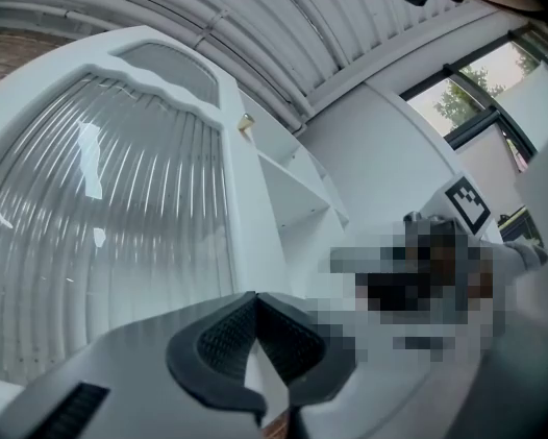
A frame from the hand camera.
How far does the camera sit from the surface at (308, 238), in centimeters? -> 57.6 cm
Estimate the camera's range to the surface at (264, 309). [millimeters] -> 93 mm
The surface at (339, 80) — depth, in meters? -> 1.169 m
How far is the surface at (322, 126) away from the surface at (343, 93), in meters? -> 0.410 m
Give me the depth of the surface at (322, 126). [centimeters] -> 135.8 cm
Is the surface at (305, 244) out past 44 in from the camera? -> No
